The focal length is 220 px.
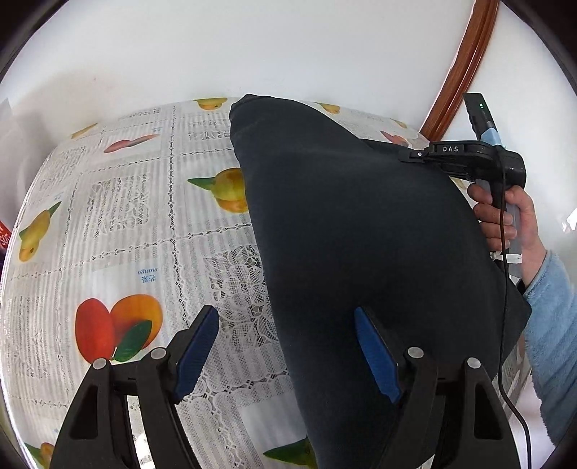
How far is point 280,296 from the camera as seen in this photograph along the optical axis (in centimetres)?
12.3

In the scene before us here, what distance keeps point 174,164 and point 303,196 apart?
0.504 ft

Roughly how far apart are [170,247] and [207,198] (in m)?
0.058

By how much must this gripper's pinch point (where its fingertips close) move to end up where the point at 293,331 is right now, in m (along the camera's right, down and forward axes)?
(0.004, 0.009, -0.018)

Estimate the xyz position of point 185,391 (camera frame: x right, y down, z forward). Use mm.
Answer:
(-36, 51, 62)

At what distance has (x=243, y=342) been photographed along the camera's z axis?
0.130 m

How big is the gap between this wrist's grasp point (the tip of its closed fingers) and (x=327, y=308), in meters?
0.029

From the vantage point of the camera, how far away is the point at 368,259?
0.126m

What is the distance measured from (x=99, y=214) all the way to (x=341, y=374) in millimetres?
233

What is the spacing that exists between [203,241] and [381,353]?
143 mm

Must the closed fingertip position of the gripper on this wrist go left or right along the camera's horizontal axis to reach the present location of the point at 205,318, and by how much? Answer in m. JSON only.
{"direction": "left", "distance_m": 0.037}

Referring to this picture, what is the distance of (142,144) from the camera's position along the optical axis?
214mm

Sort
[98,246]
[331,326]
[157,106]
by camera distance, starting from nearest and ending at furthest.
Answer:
[331,326] → [98,246] → [157,106]

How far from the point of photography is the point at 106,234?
5.71 inches

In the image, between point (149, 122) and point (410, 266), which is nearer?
point (410, 266)

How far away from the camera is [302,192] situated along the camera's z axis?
0.149 m

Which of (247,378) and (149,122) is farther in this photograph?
(149,122)

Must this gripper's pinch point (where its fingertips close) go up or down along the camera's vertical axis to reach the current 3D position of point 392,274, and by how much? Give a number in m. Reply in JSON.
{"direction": "up", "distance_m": 0.020}

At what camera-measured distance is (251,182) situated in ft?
0.554

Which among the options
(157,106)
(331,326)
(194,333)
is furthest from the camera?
(157,106)

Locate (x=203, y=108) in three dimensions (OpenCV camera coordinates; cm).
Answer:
(-13.0, -22.6, 28.5)

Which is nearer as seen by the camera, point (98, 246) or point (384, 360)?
point (384, 360)

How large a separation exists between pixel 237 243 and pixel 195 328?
9.1 centimetres

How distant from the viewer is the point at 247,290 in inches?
5.91

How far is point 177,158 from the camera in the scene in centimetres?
21.0

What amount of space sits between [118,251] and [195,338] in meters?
0.119

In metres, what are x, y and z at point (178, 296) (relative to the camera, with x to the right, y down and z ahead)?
(-0.073, 0.032, 0.137)
